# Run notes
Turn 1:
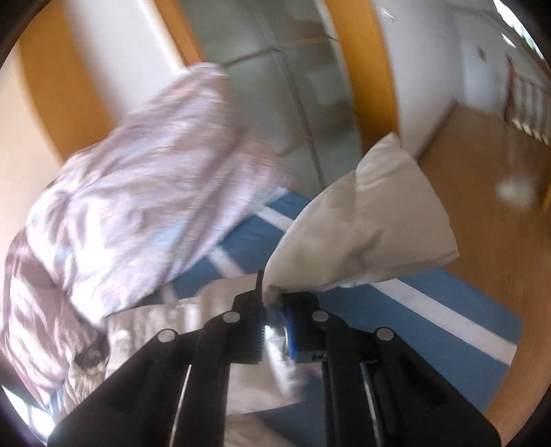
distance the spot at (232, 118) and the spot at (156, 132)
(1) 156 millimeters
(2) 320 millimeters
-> 1
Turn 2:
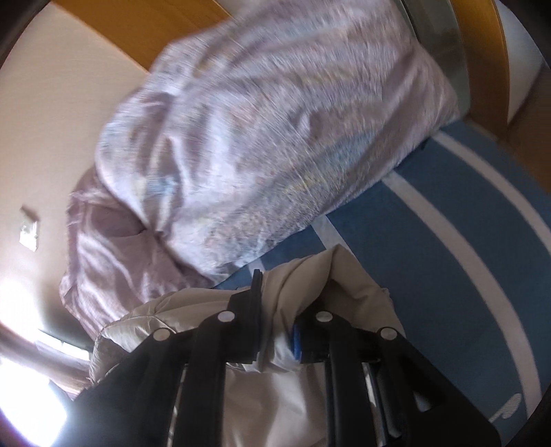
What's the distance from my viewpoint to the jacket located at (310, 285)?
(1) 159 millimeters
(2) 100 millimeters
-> 2
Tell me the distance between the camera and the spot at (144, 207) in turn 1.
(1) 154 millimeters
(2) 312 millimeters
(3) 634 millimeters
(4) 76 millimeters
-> 2
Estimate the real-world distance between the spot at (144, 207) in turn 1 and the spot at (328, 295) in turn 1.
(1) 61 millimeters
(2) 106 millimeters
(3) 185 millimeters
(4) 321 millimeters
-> 4
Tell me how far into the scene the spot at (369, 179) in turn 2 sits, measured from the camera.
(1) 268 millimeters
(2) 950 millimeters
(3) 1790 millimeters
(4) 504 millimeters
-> 1
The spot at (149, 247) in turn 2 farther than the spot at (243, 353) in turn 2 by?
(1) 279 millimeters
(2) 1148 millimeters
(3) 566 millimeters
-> 1
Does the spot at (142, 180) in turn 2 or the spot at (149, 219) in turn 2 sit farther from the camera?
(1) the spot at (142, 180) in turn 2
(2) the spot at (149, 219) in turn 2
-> 2
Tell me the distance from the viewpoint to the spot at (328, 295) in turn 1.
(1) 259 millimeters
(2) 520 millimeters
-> 1
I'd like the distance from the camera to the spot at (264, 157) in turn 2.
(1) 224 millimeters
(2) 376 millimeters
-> 1
